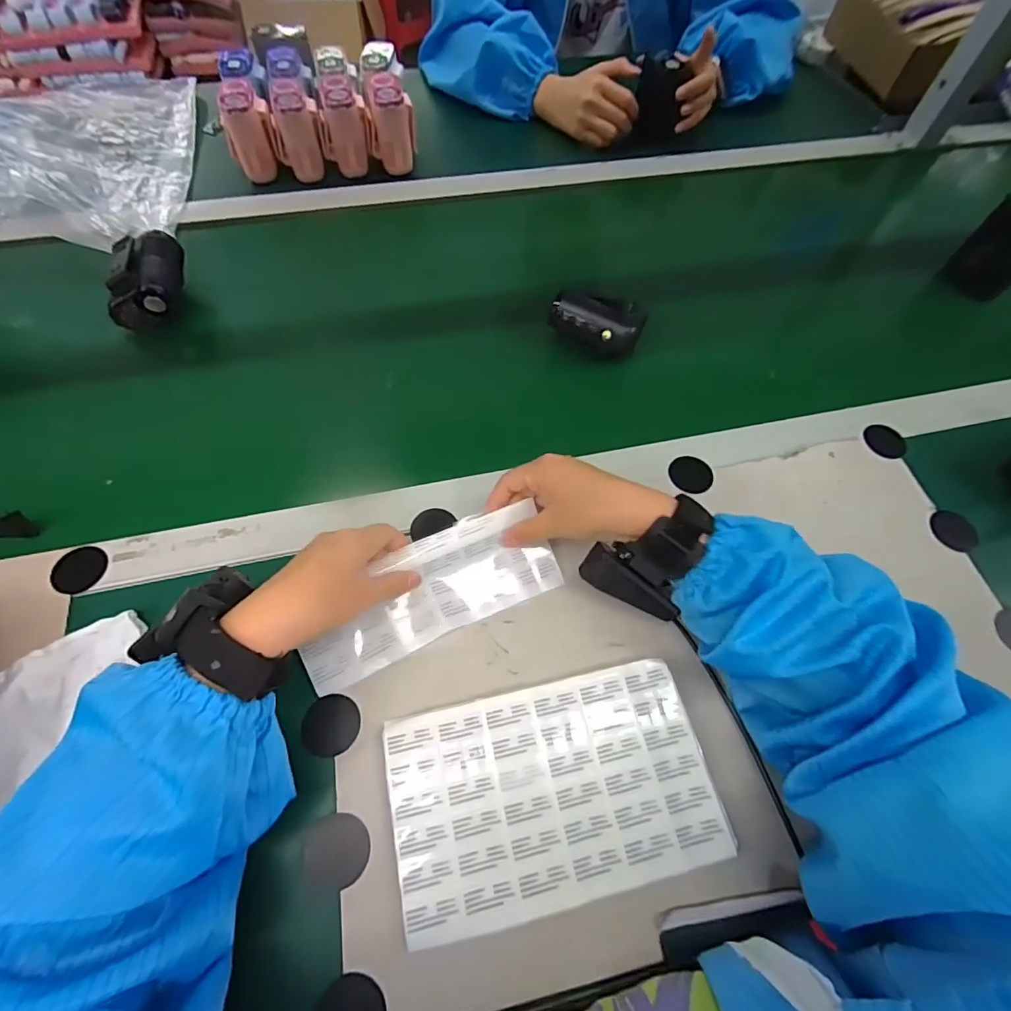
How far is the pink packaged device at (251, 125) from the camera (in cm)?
59.1
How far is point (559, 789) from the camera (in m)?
0.302
